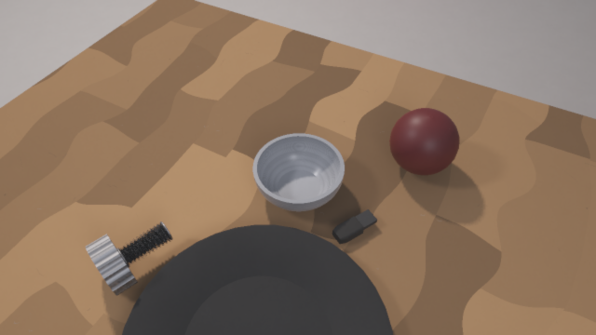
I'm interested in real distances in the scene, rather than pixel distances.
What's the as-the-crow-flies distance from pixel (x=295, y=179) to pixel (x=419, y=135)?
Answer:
Roughly 5 inches
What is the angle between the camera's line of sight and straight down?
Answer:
Roughly 40 degrees
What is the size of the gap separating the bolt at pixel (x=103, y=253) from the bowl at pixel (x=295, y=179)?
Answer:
Roughly 3 inches
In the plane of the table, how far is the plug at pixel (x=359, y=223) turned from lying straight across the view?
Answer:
Roughly 32 degrees
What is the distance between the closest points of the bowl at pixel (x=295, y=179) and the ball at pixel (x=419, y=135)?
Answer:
Roughly 2 inches
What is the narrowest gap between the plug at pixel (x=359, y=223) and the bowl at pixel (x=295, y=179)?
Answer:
Roughly 1 inch
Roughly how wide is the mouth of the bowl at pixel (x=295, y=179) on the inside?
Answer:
Roughly 3 inches
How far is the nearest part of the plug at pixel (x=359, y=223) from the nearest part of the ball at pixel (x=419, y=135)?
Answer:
Roughly 2 inches
